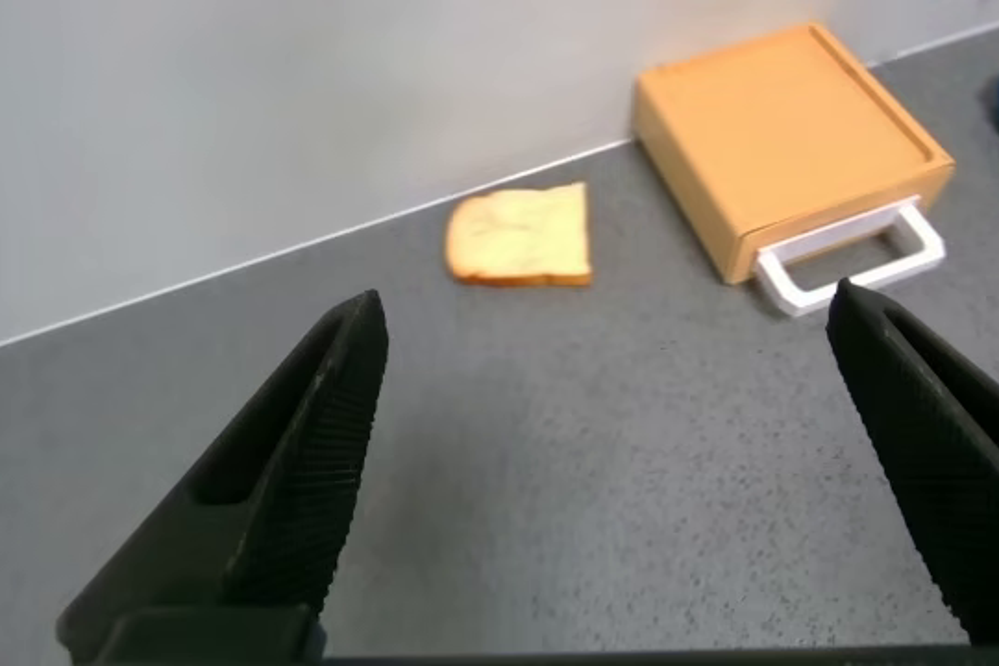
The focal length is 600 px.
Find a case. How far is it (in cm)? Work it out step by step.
Pixel: (789, 139)
Opposite edges: (666, 187), (892, 96)
Size in pixels = sqrt((892 - 666)^2 + (187 - 96)^2) = 244 px
Physical size ≈ 20.9 cm
Depth = focal length * physical size / size in pixels = 600 * 20.9 / 244 = 51.4 cm
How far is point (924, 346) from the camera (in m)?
0.10
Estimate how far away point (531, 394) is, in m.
0.50
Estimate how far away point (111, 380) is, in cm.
54.1
